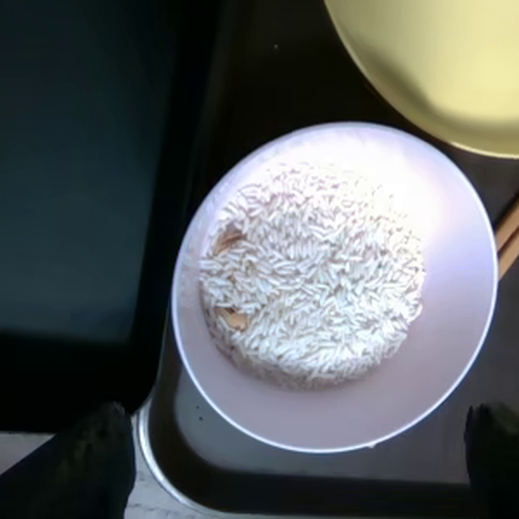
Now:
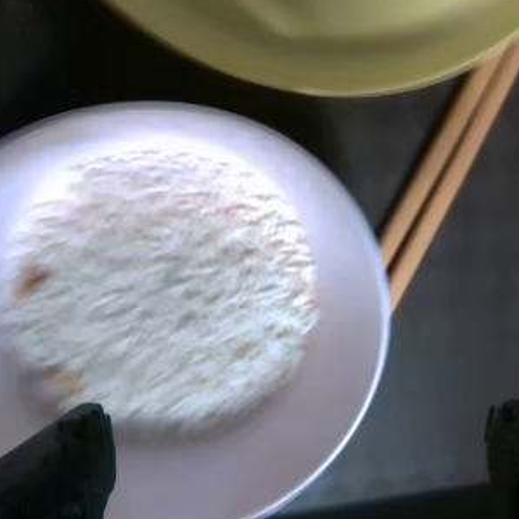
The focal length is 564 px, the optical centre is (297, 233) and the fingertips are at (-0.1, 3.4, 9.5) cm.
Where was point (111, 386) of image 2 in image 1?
[270, 331]
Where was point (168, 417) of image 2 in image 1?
[304, 365]
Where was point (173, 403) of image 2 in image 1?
[310, 354]
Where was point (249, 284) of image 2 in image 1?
[382, 275]
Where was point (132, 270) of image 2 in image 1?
[305, 246]
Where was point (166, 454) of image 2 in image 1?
[296, 392]
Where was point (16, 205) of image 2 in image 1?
[236, 183]
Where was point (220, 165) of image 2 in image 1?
[374, 184]
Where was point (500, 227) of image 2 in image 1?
out of view
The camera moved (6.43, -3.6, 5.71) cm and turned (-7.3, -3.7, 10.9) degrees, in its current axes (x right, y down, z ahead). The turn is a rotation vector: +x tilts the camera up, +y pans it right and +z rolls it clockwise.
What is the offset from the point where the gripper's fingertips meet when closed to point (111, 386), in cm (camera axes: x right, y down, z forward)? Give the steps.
Match in image 1: (270, 331)
Lens distortion: small
Corrected for the turn = (270, 331) rotated by (7.3, 3.7, -10.9) degrees = (318, 258)
Disparity in x = 318 − 111 = 207 px
Pixels from centre = 318 − 297 = 21 px
Depth = (focal length × move right − pixels from centre × move ahead) / disparity = (564 × 6.43 − 21 × 5.71) / 207 = (3626.52 − 119.91) / 207 = 3506.61 / 207 = 16.9 cm
Right of the camera = (x − centre x) × depth / focal length = (111 − 297) × 16.9 / 564 = -5.6 cm
Down from the camera = (y − centre y) × depth / focal length = (386 − 233) × 16.9 / 564 = 4.6 cm
Offset = (right, down, depth) − fingertips = (-5.6, 4.6, 16.9) − (-0.1, 3.4, 9.5) = (-5.5, 1.2, 7.4) cm
If I closed now, would that point be between the fingertips? no
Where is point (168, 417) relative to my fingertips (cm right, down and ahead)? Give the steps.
Match in image 1: (304, 365)
Lens distortion: small
Corrected for the turn = (304, 365) rotated by (7.3, 3.7, -10.9) degrees = (358, 285)
Disparity in x = 358 − 168 = 190 px
Pixels from centre = 358 − 297 = 61 px
Depth = (focal length × move right − pixels from centre × move ahead) / disparity = (564 × 6.43 − 61 × 5.71) / 190 = (3626.52 − 348.31) / 190 = 3278.21 / 190 = 17.3 cm
Right of the camera = (x − centre x) × depth / focal length = (168 − 297) × 17.3 / 564 = -4.0 cm
Down from the camera = (y − centre y) × depth / focal length = (417 − 233) × 17.3 / 564 = 5.6 cm
Offset = (right, down, depth) − fingertips = (-4.0, 5.6, 17.3) − (-0.1, 3.4, 9.5) = (-3.9, 2.2, 7.8) cm
If I closed now, would that point be between the fingertips? no
